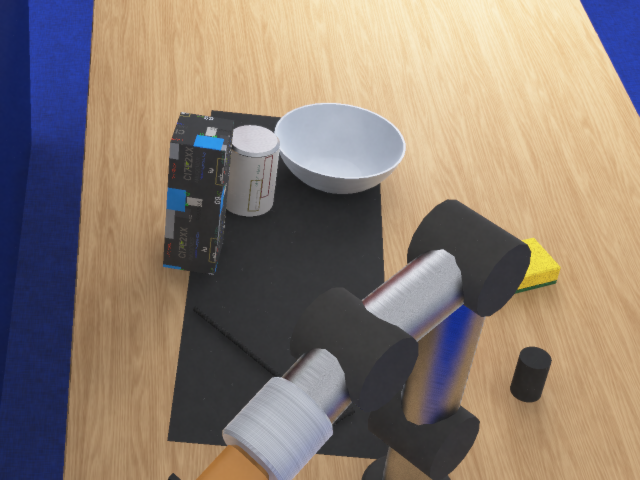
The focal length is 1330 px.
**Question:** depth from camera for the spot at <371, 176>
**Answer:** 1.9 m

**Question:** The bowl at pixel <339, 147> — depth?
**Answer:** 2.0 m

**Question:** From the camera, how far is the box at pixel <197, 192>?
**Answer:** 1.7 m

